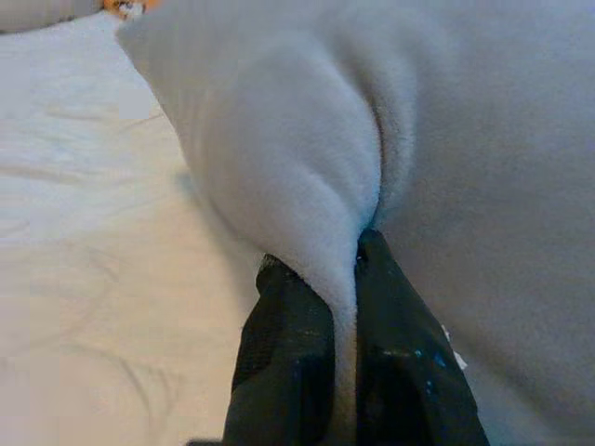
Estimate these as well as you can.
Pixel (282, 125) lies at roughly 8.5 cm from the camera.
The z-distance from the camera to pixel (58, 121) is 48.7 cm.
From the viewpoint of this photo, pixel (284, 284) is 6.9 cm away.
